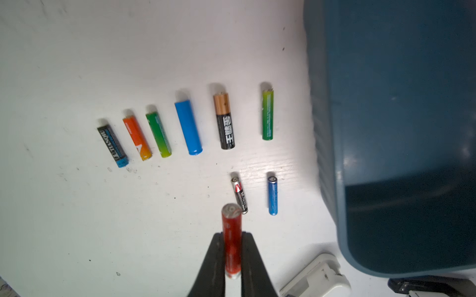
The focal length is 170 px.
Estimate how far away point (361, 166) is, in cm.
17.2
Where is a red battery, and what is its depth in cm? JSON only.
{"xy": [232, 223], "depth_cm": 7.8}
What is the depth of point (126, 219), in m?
0.21
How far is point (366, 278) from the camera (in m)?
0.24
